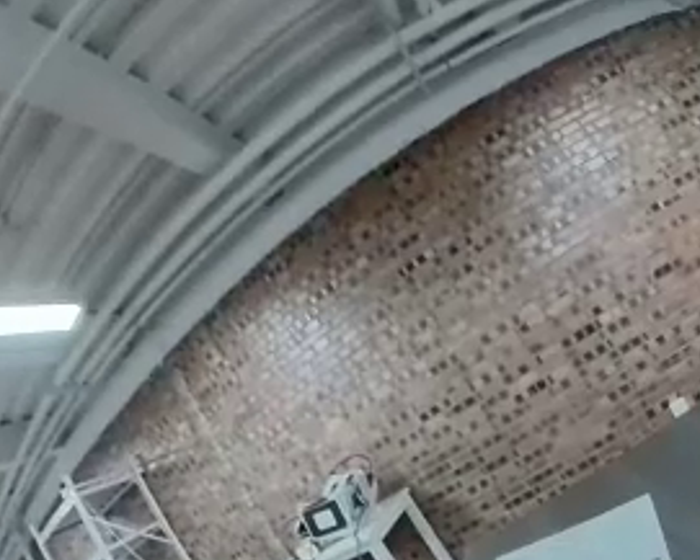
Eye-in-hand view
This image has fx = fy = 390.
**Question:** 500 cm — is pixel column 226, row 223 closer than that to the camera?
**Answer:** Yes.

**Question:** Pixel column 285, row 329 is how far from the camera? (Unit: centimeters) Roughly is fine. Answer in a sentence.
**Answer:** Pixel column 285, row 329 appears at a camera distance of 241 cm.

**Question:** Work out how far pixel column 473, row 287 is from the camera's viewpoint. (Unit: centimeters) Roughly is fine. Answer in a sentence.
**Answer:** From the lens, pixel column 473, row 287 is about 197 cm away.

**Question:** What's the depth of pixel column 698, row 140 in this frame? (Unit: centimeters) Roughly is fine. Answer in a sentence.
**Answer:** Measured from the camera, pixel column 698, row 140 is 161 cm away.

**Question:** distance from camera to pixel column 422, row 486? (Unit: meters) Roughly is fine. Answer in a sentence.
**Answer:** Pixel column 422, row 486 has a depth from the camera of 1.91 m.

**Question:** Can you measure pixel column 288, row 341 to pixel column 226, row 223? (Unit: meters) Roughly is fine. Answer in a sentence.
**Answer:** In the real scene, pixel column 288, row 341 and pixel column 226, row 223 are separated by 0.76 m, point to point.

